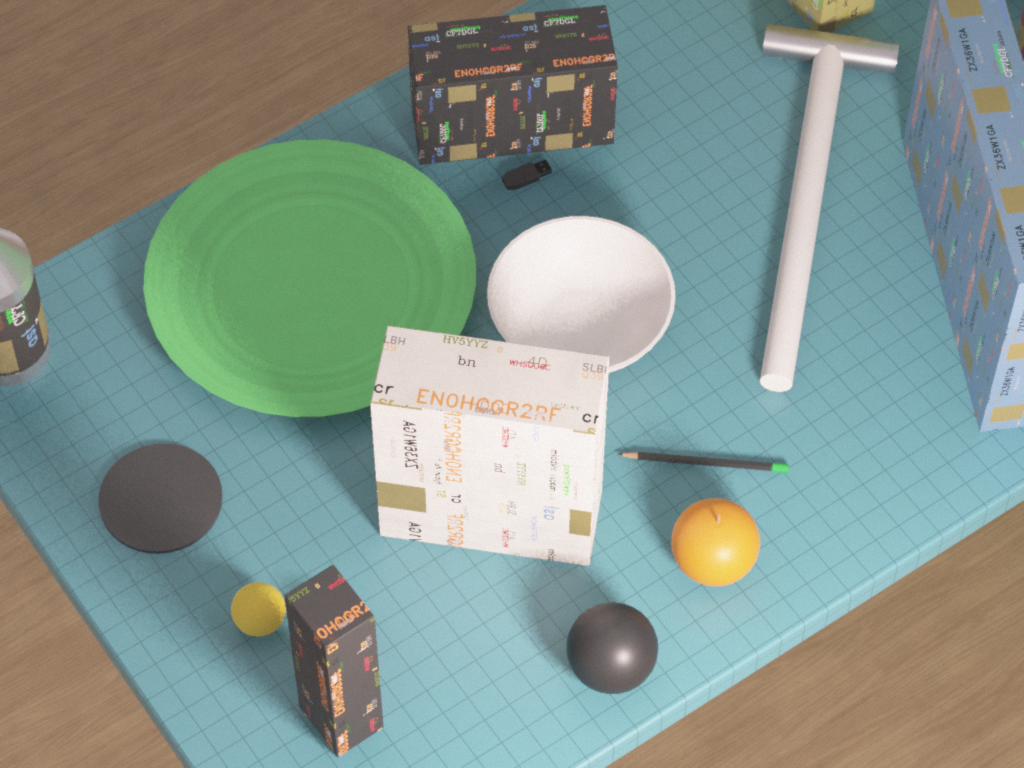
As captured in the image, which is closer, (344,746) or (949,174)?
(344,746)

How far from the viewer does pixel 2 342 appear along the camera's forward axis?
2.274m

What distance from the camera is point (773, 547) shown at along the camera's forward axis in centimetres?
225.4

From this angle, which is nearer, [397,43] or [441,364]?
[441,364]

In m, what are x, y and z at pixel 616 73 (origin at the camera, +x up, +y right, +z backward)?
(0.245, 0.082, -2.367)

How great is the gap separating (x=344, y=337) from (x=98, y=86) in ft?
4.615

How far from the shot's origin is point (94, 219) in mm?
3559

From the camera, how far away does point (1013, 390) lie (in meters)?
2.258

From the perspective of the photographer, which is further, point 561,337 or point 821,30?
point 821,30

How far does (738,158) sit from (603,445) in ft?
1.139

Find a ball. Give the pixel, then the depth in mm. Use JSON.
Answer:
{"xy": [258, 609], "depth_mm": 2183}

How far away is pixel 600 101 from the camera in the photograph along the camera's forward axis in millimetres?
2395

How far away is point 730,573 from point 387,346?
12.19 inches

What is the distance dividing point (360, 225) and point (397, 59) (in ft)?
4.305

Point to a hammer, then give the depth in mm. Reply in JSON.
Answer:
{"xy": [809, 176], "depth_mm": 2401}

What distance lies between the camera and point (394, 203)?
7.884 ft

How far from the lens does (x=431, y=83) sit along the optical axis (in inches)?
92.52

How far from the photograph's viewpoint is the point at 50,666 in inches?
128.06

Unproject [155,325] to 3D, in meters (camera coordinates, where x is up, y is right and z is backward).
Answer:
(0.045, -0.277, -2.330)
